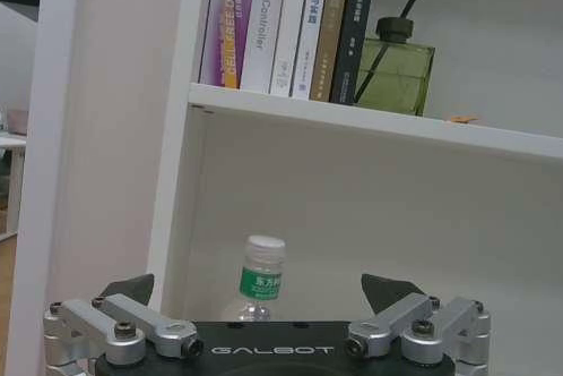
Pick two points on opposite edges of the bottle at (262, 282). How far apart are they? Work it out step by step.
Actual span ≈ 3.8 cm
Edge pixels: (241, 277), (279, 287)
Span in pixels = √((279 − 241)² + (287 − 277)²) = 39 px
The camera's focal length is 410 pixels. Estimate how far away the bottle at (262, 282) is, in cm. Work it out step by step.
Depth = focal length × actual span / span in pixels = 410 × 3.8 / 39 = 39.9 cm
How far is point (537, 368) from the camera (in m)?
0.586
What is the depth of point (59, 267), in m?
0.602
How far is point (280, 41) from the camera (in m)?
0.393
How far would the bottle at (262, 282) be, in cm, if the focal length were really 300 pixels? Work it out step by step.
Depth = focal length × actual span / span in pixels = 300 × 3.8 / 39 = 29.2 cm
